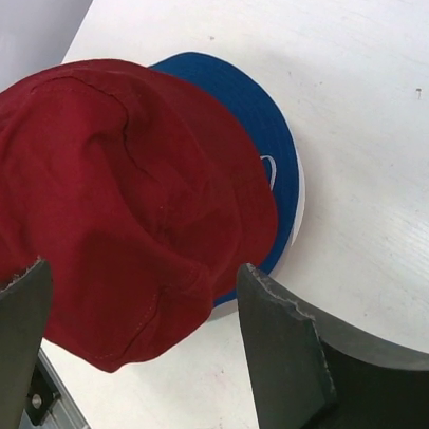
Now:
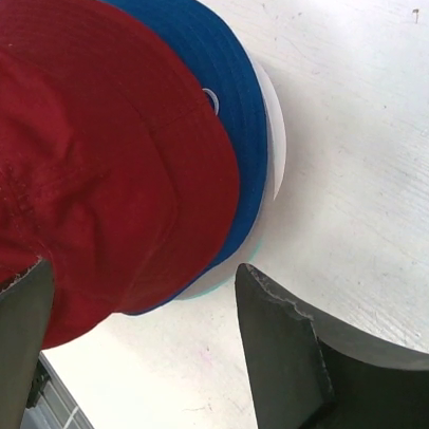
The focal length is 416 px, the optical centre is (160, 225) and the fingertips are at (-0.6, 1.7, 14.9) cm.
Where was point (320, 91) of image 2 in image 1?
[336, 148]
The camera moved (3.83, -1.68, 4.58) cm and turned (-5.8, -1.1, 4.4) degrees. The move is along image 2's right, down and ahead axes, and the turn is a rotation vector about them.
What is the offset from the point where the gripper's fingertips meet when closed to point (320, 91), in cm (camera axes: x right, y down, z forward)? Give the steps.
Match in image 1: (336, 148)
Lens distortion: small
Without the rotation = (336, 148) rotated by (5.8, 1.1, -4.4) degrees = (342, 88)
Parallax in x = 342 − 320 = 22 px
Pixels from centre = 342 − 160 = 182 px
Depth = (focal length × move right − pixels from centre × move ahead) / parallax = (416 × 3.83 − 182 × 4.58) / 22 = (1593.28 − 833.56) / 22 = 759.72 / 22 = 34.5 cm
Right of the camera ≈ 13.4 cm
Down from the camera ≈ -11.2 cm
Offset = (right, down, depth) − fingertips = (13.4, -11.2, 34.5) − (-0.6, 1.7, 14.9) = (14.0, -12.9, 19.6) cm
Between the fingers? no
